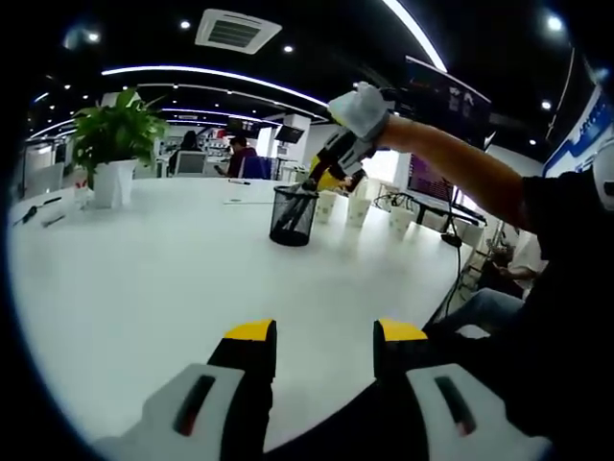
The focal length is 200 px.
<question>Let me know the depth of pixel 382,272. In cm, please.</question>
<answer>34.7cm</answer>
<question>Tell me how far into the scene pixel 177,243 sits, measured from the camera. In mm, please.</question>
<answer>284mm</answer>
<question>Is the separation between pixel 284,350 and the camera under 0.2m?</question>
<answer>Yes</answer>
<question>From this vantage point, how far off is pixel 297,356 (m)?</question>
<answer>0.155m</answer>
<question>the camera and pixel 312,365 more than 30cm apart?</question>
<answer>No</answer>
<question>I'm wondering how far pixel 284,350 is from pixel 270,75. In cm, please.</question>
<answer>499.9cm</answer>
